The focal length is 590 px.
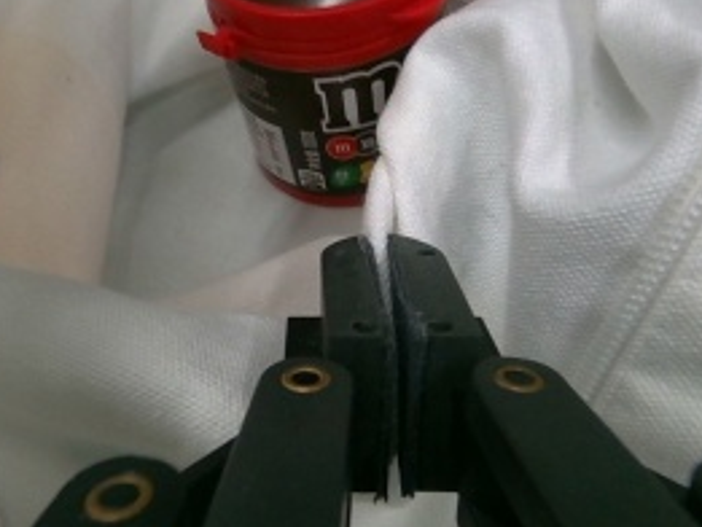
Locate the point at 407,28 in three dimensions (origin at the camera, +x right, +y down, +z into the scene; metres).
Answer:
(0.013, -0.055, 0.137)

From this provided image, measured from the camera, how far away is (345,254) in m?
0.100

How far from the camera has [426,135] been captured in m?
0.113

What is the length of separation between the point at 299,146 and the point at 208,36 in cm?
3.9

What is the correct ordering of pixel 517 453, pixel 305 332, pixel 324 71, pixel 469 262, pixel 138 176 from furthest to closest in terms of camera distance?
pixel 138 176 → pixel 324 71 → pixel 469 262 → pixel 305 332 → pixel 517 453

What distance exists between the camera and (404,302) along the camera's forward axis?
0.085m

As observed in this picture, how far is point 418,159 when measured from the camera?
0.112 meters

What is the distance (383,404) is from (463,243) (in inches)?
1.69

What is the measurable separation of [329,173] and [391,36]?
0.049m

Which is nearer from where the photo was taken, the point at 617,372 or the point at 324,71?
the point at 617,372

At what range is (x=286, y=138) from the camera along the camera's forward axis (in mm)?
165

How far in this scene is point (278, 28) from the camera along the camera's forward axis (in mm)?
131

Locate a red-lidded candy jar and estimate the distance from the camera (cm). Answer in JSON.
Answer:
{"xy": [326, 52], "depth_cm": 13.6}

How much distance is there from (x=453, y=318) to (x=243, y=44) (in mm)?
93

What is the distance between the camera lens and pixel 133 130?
0.701 feet

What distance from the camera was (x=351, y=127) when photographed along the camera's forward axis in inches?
6.20

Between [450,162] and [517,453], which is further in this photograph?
[450,162]

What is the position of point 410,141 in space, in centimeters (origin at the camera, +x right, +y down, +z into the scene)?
(1.1, -2.3, 11.2)
